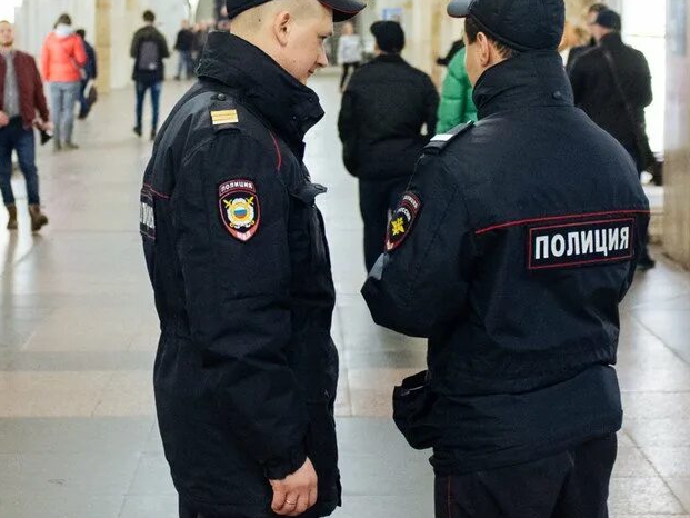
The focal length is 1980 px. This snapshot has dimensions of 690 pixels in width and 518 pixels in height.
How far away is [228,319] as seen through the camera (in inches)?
130

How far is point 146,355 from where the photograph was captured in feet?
29.6

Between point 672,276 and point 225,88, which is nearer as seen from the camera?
point 225,88

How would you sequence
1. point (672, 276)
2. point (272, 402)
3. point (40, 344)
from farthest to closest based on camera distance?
point (672, 276) → point (40, 344) → point (272, 402)

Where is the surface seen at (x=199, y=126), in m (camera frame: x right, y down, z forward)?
(-0.25, -0.23, 3.39)

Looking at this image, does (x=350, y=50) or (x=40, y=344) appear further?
(x=350, y=50)

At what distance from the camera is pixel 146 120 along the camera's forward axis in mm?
30745

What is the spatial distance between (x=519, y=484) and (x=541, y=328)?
279 millimetres

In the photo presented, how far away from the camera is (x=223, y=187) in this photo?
3314mm

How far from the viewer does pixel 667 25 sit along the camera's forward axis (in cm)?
1286

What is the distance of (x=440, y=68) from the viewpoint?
35.2m

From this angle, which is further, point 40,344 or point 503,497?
point 40,344

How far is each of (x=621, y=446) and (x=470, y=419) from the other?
3546 millimetres

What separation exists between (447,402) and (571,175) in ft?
1.54

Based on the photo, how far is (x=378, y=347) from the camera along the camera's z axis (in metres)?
9.34

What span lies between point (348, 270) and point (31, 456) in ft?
18.6

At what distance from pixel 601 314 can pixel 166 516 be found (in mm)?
2609

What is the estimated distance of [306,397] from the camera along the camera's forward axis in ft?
11.3

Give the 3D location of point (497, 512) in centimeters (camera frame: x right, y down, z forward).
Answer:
(27, 45, 354)

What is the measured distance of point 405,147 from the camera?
9811 mm

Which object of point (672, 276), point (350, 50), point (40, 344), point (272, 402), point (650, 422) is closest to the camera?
point (272, 402)

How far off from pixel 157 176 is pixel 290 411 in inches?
19.5

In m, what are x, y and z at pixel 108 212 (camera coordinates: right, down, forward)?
(-1.91, -0.37, 16.11)
